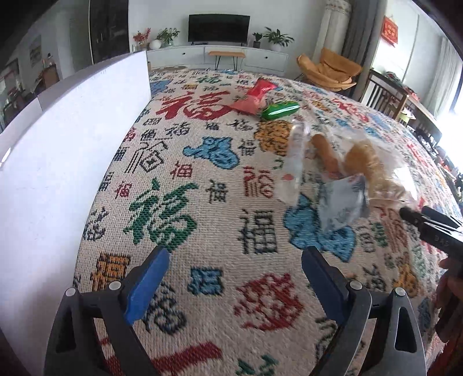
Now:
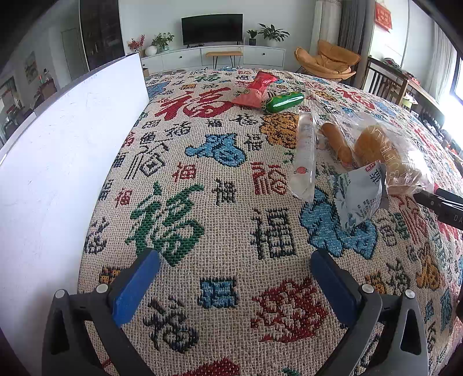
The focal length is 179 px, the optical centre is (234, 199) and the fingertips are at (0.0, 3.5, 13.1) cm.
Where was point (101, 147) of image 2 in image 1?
[104, 141]
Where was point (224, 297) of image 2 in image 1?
[211, 285]
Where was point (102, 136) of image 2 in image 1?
[105, 131]
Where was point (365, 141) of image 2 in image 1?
[354, 155]
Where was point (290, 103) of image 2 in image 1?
[285, 112]
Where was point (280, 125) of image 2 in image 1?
[274, 133]
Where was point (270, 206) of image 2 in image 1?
[257, 207]
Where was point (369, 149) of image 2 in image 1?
[357, 162]
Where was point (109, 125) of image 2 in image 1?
[113, 121]
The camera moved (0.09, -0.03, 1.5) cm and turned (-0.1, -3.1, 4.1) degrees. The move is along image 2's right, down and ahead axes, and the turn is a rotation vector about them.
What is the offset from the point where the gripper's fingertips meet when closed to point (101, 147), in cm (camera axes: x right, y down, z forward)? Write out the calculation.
In image 1: (104, 141)
Lens distortion: noticeable, but triangulation still works here
Without the rotation = (104, 141) rotated by (0.1, 3.1, -4.1) degrees = (115, 152)
Shift in x = 115 − 101 = 14 px
Pixels from centre = 115 − 234 = -119 px
Depth = (focal length × move right − pixels from centre × move ahead) ÷ shift = (179 × 0.09 − (-119) × 1.5) ÷ 14 = (16.11 − (-178.5)) ÷ 14 = 194.61 ÷ 14 = 13.9 cm
Right of the camera ≈ -13.5 cm
Down from the camera ≈ -5.3 cm
Offset = (right, down, depth) − fingertips = (-13.5, -5.3, 13.9) − (0.0, 3.5, 13.1) = (-13.5, -8.8, 0.8) cm
Between the fingers? no
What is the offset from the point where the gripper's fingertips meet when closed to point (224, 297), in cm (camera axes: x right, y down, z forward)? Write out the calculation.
In image 1: (211, 285)
Lens distortion: too large to triangulate
Depth by eye ≈ 9.6 cm
Right of the camera ≈ -0.6 cm
Down from the camera ≈ 5.9 cm
Offset = (right, down, depth) − fingertips = (-0.6, 5.9, 9.6) − (0.0, 3.5, 13.1) = (-0.6, 2.4, -3.5) cm
Between the fingers? maybe
